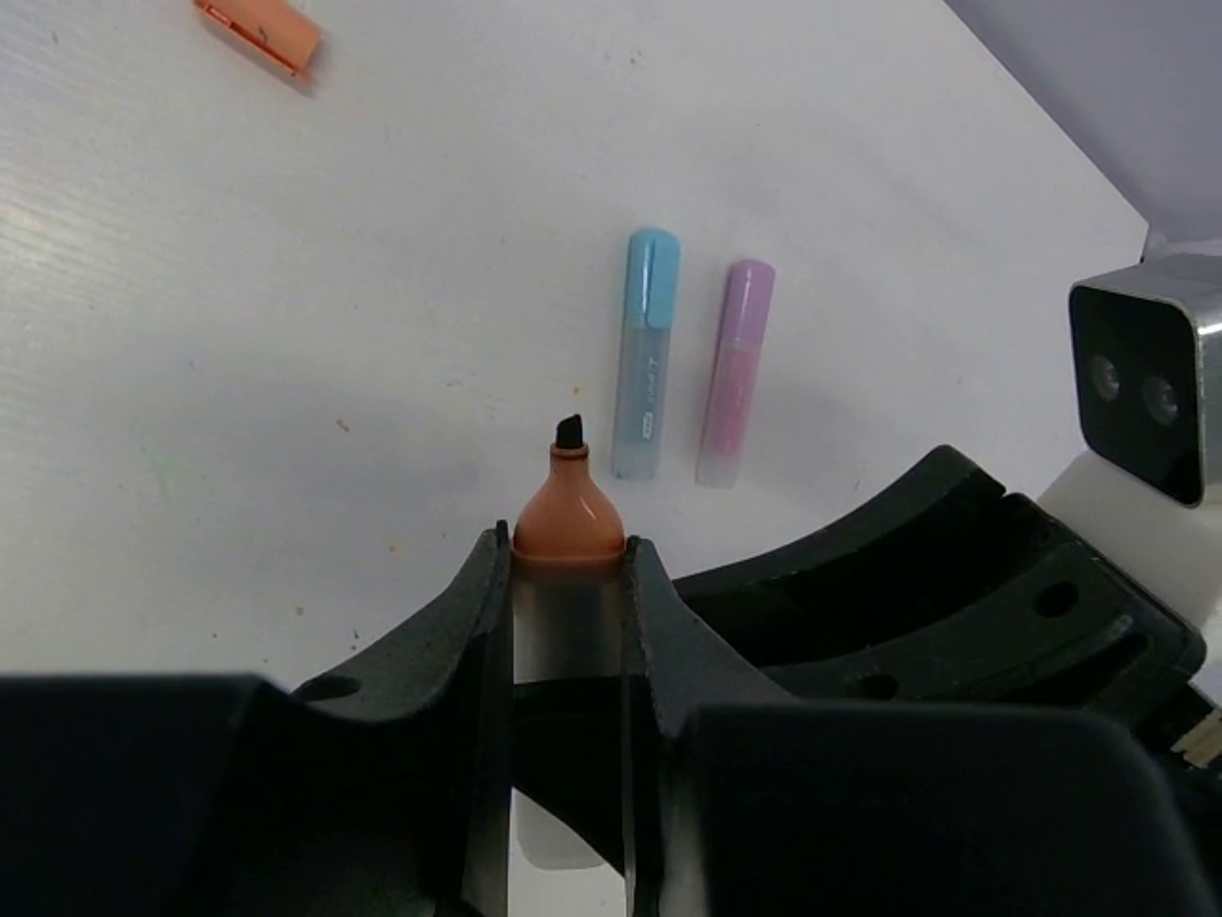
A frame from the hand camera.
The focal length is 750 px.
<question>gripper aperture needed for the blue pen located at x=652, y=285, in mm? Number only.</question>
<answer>22</answer>
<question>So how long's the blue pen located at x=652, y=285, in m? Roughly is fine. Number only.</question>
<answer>0.12</answer>
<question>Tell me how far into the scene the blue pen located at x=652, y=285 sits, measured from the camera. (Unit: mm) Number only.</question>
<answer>345</answer>
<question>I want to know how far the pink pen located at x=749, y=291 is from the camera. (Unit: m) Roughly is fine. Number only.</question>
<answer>0.38</answer>
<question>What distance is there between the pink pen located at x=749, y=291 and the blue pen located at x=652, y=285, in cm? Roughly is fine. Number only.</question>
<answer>6</answer>
